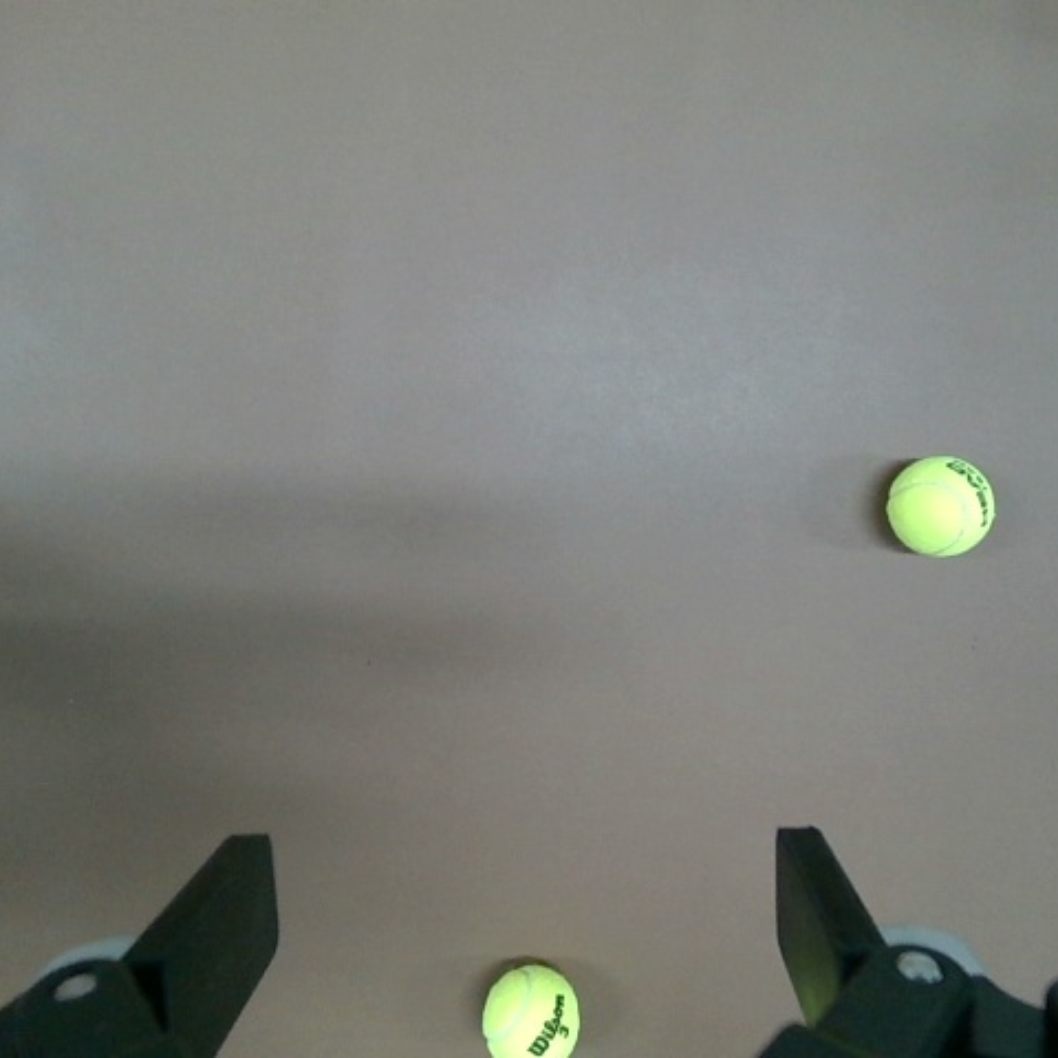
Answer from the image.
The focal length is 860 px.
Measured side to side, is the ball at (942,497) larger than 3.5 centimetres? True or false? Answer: True.
